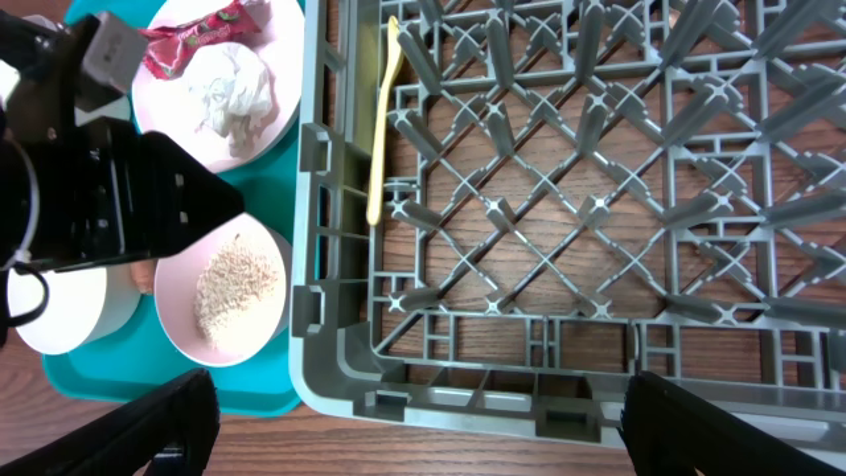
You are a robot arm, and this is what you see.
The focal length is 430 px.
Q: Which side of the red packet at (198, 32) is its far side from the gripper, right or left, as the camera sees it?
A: Left
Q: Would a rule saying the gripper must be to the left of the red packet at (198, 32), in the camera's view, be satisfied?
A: No
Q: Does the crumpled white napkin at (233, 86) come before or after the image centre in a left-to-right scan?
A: Before
